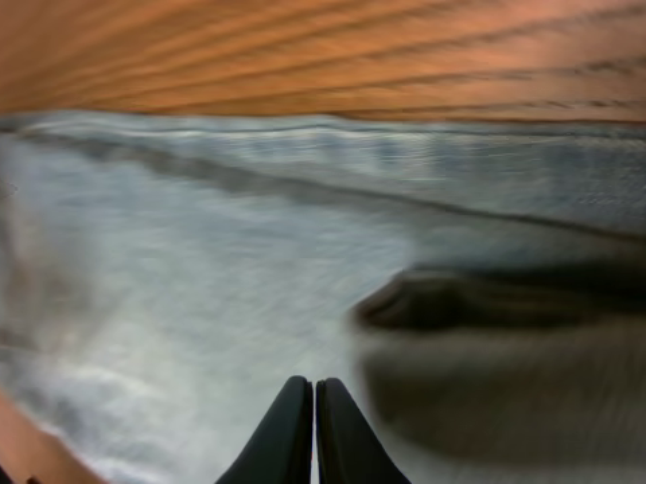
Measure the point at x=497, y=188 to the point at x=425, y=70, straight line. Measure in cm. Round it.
4

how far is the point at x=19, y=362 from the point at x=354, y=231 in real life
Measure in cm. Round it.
32

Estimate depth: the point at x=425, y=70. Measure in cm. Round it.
12

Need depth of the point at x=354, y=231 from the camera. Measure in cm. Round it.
14

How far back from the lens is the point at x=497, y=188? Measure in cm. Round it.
12

